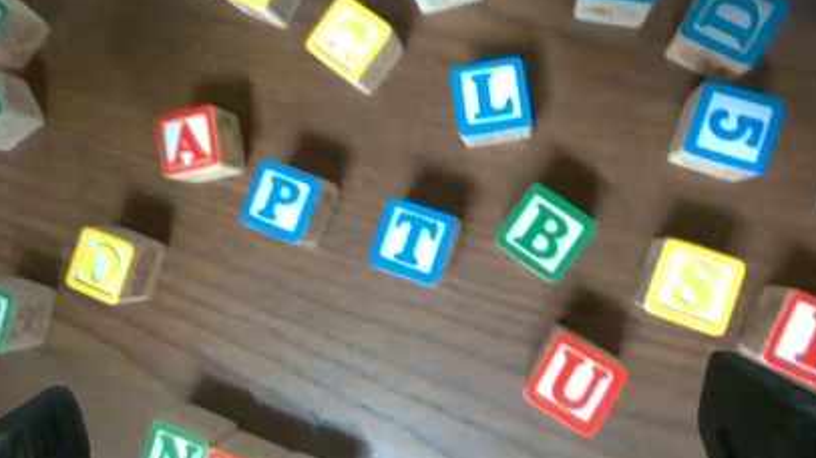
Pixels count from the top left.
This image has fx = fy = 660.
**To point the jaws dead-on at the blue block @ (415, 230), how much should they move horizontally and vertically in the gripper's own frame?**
right 17 mm and down 59 mm

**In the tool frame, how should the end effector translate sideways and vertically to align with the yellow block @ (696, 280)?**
right 123 mm and down 64 mm

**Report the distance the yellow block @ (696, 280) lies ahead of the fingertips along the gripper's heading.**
140 mm

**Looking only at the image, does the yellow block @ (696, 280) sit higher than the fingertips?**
yes

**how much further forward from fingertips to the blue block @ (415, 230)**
170 mm

